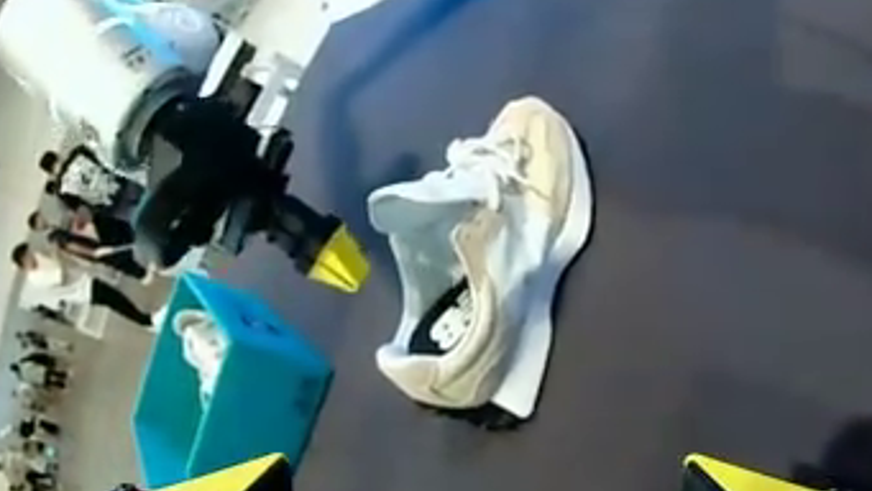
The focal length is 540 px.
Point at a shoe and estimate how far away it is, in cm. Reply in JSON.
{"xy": [489, 262], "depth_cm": 38.5}
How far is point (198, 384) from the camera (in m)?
0.83
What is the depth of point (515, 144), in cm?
43.2
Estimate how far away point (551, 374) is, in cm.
42.1
